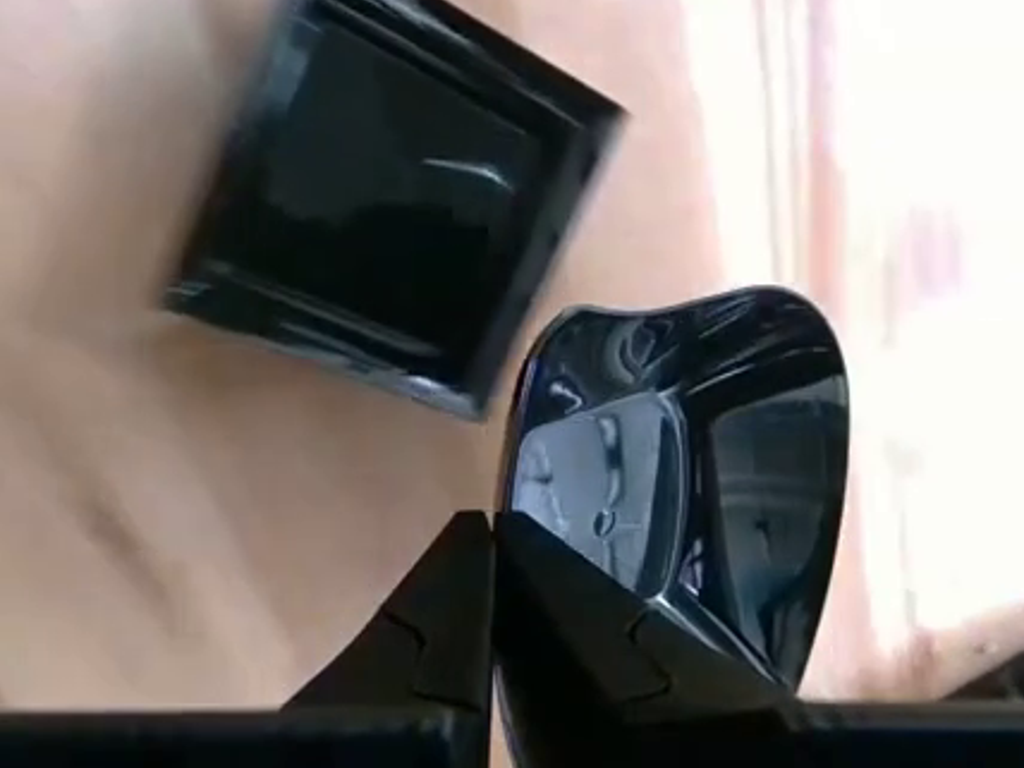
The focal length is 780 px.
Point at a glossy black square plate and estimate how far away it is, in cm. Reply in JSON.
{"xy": [393, 204], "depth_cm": 14.1}
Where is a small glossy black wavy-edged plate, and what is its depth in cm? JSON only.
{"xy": [697, 465], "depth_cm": 12.6}
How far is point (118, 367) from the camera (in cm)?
14.2
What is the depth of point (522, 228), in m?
0.149
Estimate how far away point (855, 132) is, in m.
0.175
